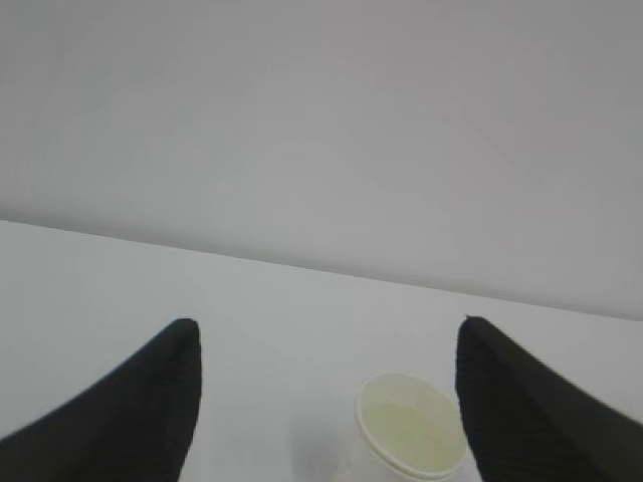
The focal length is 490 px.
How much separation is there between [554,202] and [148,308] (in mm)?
462

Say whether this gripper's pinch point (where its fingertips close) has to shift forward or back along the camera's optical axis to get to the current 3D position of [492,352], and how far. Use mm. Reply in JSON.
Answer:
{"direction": "back", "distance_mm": 23}

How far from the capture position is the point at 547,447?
7.7cm

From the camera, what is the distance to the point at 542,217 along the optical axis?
23.39 inches

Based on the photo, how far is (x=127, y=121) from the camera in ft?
1.57

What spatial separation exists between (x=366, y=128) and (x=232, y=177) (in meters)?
0.15

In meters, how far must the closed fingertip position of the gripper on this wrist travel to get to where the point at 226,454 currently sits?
0.24

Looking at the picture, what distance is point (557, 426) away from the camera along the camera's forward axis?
74 millimetres

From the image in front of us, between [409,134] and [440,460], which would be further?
[409,134]

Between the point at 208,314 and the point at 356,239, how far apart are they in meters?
0.21

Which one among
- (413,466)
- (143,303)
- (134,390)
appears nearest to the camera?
(134,390)

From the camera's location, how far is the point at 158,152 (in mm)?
499

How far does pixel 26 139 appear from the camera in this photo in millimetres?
478

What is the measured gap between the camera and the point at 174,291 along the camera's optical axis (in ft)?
1.51

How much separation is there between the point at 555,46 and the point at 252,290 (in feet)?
1.26

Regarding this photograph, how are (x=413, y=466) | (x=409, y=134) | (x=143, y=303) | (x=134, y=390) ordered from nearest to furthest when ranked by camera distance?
(x=134, y=390) → (x=413, y=466) → (x=143, y=303) → (x=409, y=134)

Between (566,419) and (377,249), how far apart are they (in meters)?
0.52

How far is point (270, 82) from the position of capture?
0.48 meters

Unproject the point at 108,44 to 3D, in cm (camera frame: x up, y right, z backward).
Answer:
(16.0, -19.0, -44.3)

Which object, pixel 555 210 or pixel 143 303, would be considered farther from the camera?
pixel 555 210

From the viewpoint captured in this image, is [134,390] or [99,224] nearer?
[134,390]

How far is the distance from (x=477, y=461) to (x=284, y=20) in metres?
0.42

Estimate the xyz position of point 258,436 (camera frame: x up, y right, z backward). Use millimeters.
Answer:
(-146, -44, -344)

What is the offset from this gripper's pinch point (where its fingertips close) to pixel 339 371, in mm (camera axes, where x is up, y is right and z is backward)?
(-94, 13, -306)

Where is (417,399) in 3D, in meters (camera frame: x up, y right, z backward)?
(-0.111, 0.061, -0.315)

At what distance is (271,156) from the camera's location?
0.52m

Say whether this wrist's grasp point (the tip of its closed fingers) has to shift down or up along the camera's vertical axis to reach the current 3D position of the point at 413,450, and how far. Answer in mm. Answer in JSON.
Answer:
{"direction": "down", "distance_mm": 99}
